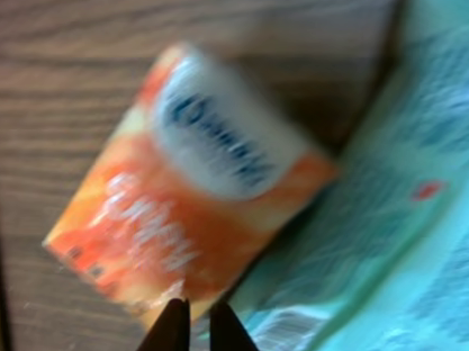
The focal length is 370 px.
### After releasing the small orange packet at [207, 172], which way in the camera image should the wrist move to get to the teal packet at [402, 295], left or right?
Right

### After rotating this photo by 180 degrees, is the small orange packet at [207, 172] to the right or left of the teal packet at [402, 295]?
Right

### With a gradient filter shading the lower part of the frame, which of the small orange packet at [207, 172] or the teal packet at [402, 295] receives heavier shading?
The teal packet

